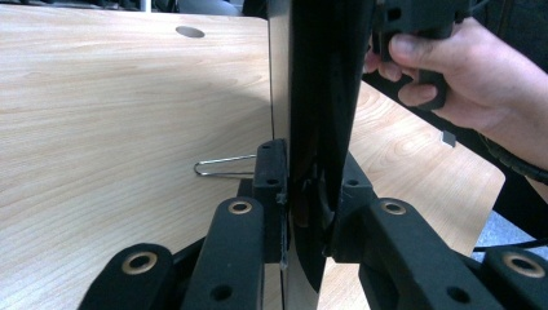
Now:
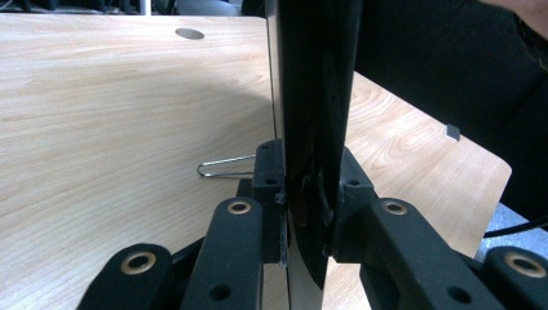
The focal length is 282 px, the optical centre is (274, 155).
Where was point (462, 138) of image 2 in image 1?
[457, 145]
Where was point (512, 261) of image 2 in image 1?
on the gripper
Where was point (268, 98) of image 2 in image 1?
[266, 99]
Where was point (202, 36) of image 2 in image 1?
[202, 35]
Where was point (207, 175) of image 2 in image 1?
[204, 173]
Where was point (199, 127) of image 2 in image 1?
[197, 125]
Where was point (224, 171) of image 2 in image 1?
[221, 170]
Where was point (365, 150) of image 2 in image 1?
[361, 154]
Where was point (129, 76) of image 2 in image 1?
[128, 73]
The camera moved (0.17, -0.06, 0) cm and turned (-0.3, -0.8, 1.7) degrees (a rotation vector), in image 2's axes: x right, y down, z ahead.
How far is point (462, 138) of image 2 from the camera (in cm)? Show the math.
Same point in image 1: (457, 145)
Lens distortion: small
Corrected for the turn = (457, 145) rotated by (0.3, 0.8, -1.7) degrees = (462, 138)
Shift in x = 462 - 462 = 0 px, too small to triangulate
Depth by eye ≈ 45.3 cm
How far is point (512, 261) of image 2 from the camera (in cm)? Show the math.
Same point in image 1: it moves with the camera, so can't triangulate
Depth by eye ≈ 5.8 cm
